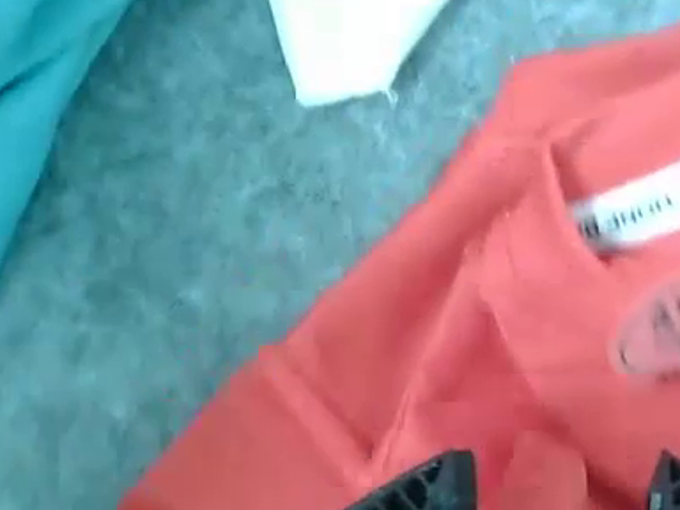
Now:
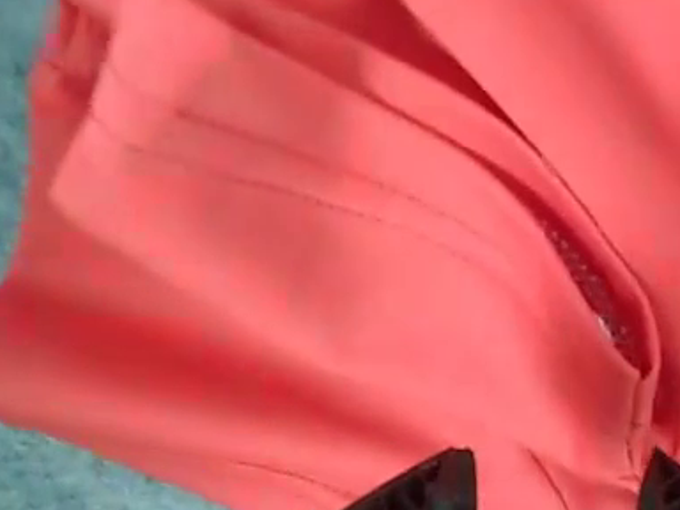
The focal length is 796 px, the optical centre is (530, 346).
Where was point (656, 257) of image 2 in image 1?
out of view
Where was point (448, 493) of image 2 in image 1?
on the gripper
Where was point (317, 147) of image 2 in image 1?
hidden
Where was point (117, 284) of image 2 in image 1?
out of view
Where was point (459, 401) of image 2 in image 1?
out of view
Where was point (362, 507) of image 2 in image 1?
on the gripper
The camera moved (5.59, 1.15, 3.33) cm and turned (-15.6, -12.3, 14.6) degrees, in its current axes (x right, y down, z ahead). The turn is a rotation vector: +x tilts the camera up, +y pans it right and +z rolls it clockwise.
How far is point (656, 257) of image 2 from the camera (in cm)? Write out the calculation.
Match in image 1: out of view, so can't triangulate
Depth by eye ≈ 14.8 cm
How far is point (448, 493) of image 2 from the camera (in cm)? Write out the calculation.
Match in image 1: it moves with the camera, so can't triangulate
Depth by eye ≈ 12.0 cm
